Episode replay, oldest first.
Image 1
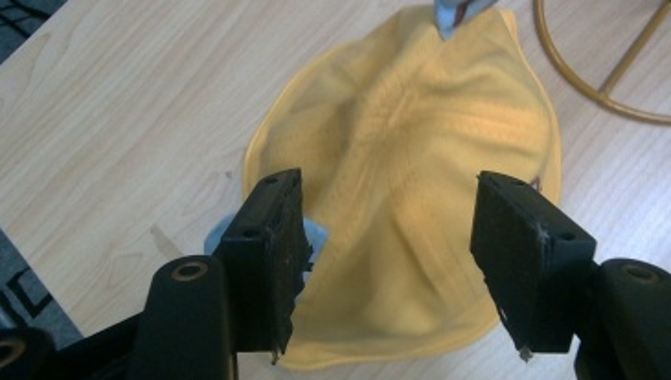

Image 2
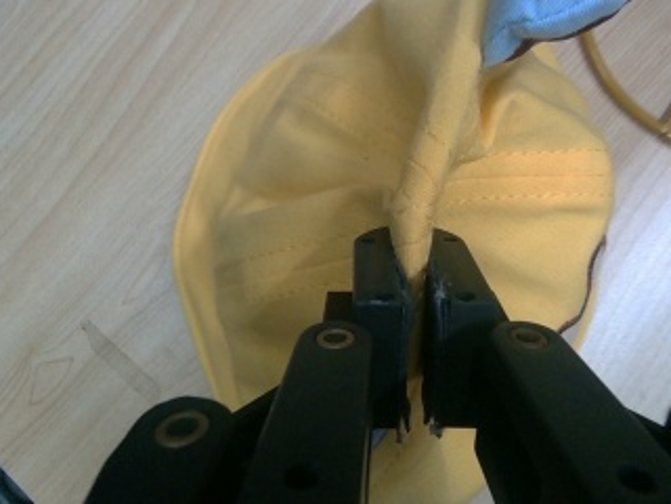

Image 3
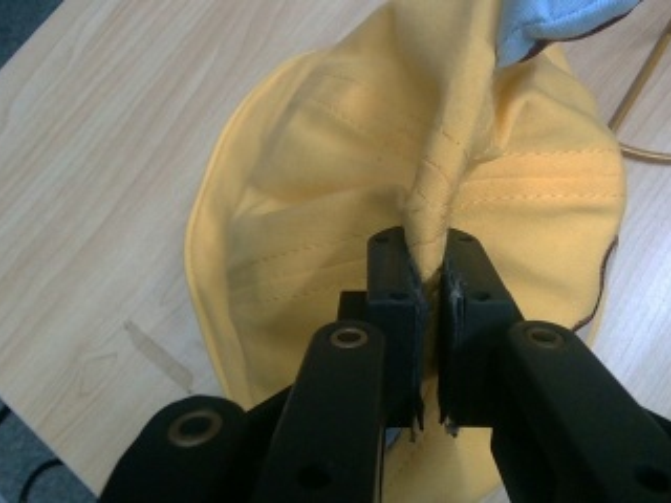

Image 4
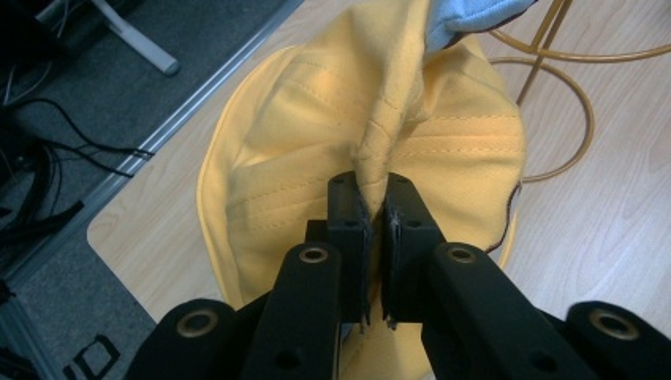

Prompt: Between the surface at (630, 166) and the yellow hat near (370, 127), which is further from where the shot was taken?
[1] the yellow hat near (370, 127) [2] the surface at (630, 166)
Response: 2

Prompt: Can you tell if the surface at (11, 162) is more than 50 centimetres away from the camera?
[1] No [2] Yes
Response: 2

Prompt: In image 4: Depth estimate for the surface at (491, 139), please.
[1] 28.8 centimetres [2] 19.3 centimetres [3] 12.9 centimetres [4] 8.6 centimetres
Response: 3

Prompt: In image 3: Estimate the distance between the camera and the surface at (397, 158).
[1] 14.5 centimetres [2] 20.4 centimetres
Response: 1

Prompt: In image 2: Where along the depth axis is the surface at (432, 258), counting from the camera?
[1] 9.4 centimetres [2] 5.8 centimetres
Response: 1

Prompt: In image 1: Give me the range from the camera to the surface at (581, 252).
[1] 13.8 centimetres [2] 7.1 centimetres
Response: 2

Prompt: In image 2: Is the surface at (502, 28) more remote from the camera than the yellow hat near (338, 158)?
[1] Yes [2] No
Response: 2

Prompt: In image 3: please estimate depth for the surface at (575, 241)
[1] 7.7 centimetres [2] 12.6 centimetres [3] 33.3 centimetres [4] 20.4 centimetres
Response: 2

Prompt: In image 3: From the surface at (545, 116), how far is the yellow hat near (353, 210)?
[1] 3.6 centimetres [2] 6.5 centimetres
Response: 2

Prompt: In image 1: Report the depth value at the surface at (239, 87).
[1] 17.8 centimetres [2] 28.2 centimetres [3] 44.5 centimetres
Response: 2

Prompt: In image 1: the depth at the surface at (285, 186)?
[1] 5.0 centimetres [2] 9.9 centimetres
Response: 2

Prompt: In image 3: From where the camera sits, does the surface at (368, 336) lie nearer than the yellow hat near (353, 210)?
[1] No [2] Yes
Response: 2

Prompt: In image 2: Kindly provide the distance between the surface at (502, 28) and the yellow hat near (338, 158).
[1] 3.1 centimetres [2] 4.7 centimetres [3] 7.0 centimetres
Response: 3

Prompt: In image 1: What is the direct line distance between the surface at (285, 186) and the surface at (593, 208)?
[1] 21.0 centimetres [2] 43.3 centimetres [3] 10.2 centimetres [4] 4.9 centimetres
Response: 1

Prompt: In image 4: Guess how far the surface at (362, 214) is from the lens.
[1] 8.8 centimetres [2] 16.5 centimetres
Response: 1

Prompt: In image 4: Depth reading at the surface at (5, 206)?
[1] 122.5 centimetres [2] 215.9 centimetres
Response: 1

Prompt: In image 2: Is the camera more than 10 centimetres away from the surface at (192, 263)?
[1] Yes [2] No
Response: 1

